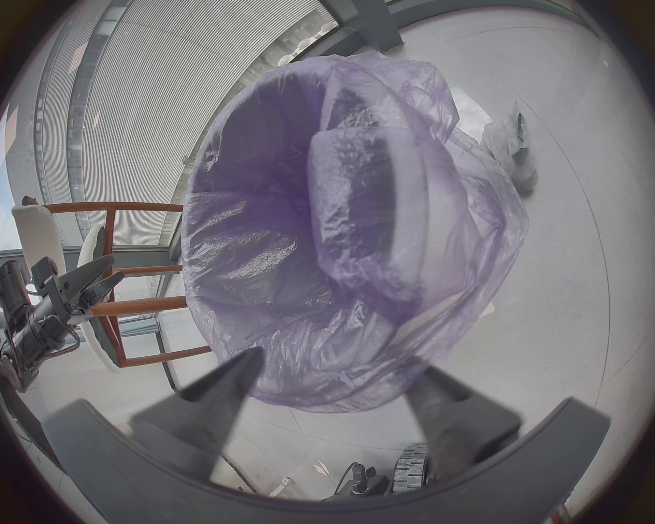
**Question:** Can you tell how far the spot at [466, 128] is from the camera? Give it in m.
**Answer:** 0.191 m

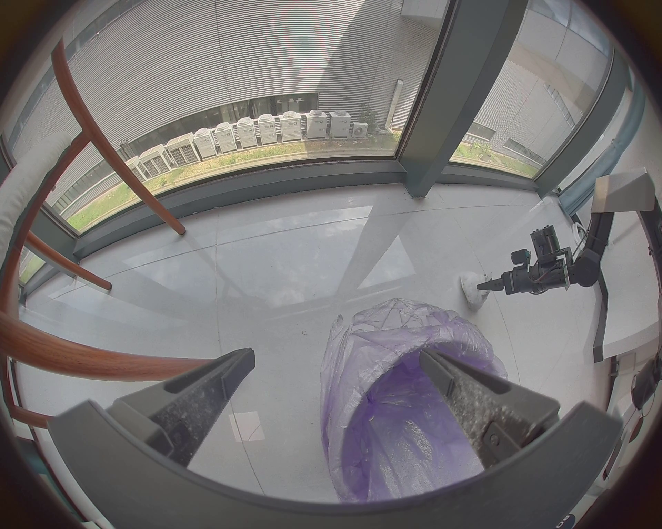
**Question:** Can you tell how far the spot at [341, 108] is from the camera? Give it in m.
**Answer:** 0.398 m

